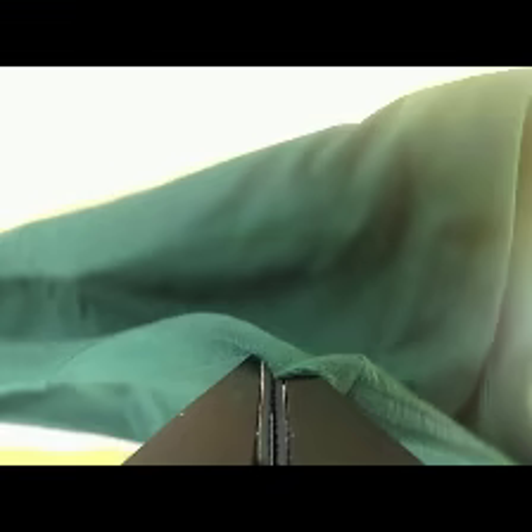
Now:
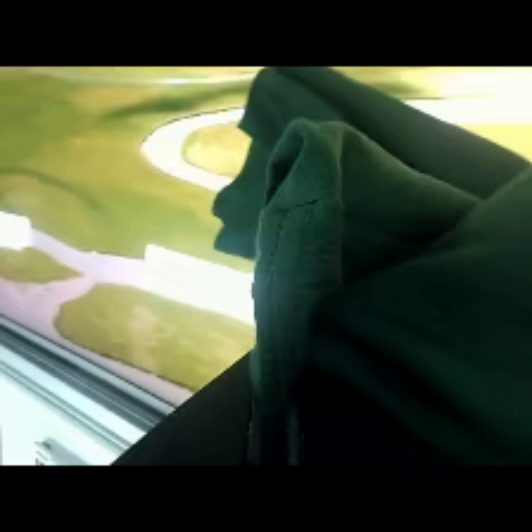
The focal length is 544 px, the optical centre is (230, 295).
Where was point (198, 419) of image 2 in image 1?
on the gripper
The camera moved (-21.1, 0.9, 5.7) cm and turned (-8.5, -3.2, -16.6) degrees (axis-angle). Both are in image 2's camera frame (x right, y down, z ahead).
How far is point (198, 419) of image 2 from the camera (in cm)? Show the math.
In image 1: it moves with the camera, so can't triangulate
Depth ~ 11.4 cm
